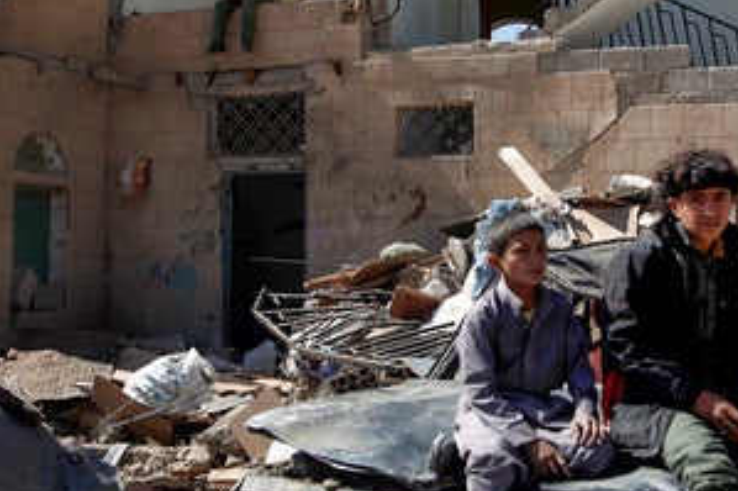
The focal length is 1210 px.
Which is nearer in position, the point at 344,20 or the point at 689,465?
the point at 689,465

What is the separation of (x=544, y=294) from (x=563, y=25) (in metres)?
9.02

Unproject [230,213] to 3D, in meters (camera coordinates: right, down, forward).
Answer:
(-1.60, -0.38, 14.30)

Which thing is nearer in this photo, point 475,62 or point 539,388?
point 539,388

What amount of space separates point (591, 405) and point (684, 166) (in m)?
0.86

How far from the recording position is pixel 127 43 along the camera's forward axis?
14594 millimetres

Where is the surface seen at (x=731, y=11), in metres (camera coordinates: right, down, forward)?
(4.86, -3.13, 15.76)

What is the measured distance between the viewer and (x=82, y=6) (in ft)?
46.1

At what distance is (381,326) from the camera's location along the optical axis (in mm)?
8495

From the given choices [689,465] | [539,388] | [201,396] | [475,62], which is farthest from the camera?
[475,62]

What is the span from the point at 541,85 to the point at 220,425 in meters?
5.40

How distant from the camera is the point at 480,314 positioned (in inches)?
161

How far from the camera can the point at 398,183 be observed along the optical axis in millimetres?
13055

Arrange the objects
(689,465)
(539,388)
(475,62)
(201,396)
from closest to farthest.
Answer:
(689,465), (539,388), (201,396), (475,62)

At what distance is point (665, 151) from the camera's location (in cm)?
1164

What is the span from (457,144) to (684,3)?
476 cm

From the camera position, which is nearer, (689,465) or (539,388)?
(689,465)

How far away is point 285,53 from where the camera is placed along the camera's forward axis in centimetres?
1371

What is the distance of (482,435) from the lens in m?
3.64

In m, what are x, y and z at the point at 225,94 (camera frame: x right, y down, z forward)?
(-1.65, -1.75, 14.07)

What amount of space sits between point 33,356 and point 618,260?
25.8ft

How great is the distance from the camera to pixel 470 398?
12.9 ft

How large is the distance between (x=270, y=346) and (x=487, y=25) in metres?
6.61
